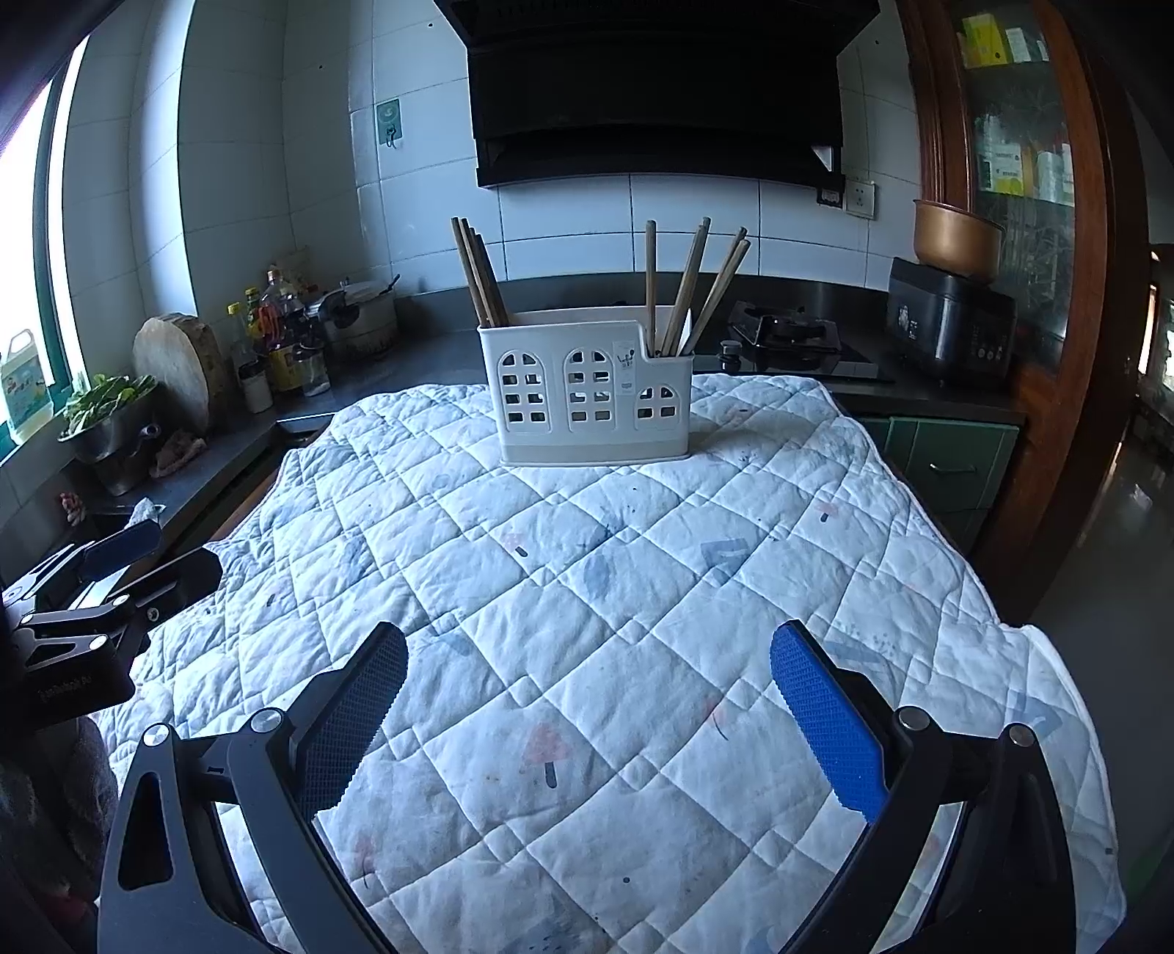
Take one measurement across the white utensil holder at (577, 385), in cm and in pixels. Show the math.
True size ≈ 18.6 cm
Edge pixels: (491, 392), (690, 381)
Size in pixels = √((690 − 491)² + (392 − 381)²) = 199 px
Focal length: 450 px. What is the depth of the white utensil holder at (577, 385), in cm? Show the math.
Depth = focal length × true size / size in pixels = 450 × 18.6 / 199 = 42.1 cm
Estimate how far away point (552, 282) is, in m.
1.045
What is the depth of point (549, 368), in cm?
38.9
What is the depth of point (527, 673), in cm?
25.1
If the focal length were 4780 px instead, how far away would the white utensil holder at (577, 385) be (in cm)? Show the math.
Depth = focal length × true size / size in pixels = 4780 × 18.6 / 199 = 446.8 cm
